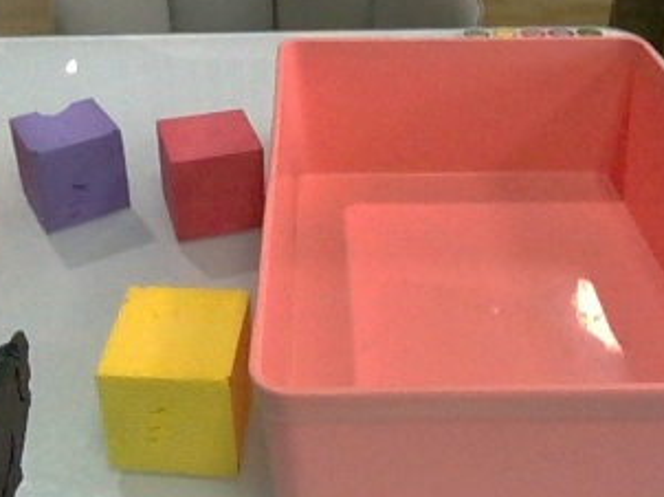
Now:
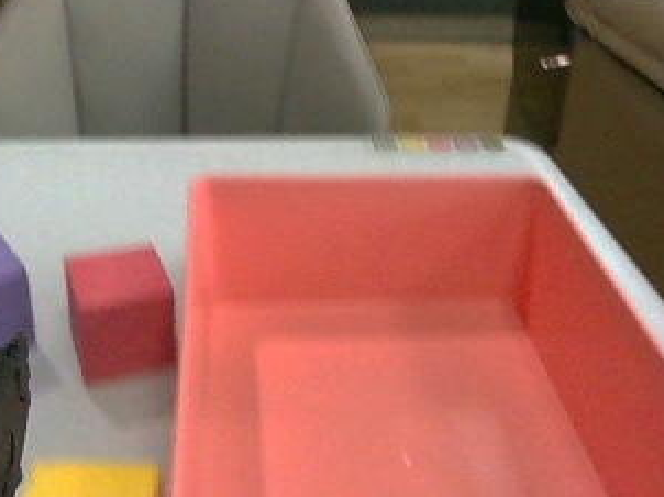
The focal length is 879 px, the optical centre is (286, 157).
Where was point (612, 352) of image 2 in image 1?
out of view
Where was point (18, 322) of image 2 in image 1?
[113, 183]
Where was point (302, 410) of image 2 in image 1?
[389, 263]
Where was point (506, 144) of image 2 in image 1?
[604, 32]
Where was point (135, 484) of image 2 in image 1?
[224, 307]
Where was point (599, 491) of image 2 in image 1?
out of view
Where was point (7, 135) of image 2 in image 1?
[102, 34]
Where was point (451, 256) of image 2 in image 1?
[543, 122]
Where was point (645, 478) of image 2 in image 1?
out of view
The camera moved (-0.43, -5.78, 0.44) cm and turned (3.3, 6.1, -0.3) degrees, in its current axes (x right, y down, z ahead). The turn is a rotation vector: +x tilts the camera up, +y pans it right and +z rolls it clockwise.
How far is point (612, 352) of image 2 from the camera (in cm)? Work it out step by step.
Match in image 1: out of view, so can't triangulate
Depth by eye ≈ 48.8 cm
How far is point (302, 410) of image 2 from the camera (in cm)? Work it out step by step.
Match in image 1: (389, 263)
Lens distortion: small
Without the rotation = (389, 263) rotated by (-3.3, -6.1, 0.3) degrees = (295, 314)
Disparity in y = 314 - 410 = -96 px
Pixels from centre = 314 - 157 = 157 px
Depth = (focal length × move down - pixels from centre × move ahead) / disparity = (879 × (-5.78) - 157 × 0.44) / (-96) = (-5080.62 - 69.08) / (-96) = -5149.7 / (-96) = 53.6 cm
